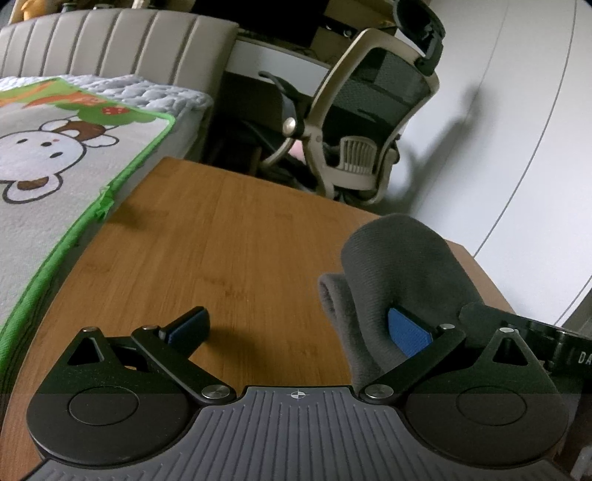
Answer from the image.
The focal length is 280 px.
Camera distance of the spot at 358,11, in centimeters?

119.7 centimeters

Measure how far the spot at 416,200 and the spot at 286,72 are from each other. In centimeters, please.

80.1 centimeters

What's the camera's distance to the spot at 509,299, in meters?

0.628 meters

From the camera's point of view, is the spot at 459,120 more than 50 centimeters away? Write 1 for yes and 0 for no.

1

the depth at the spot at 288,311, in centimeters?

18.9 centimeters

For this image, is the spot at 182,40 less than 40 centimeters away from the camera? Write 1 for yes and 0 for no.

0

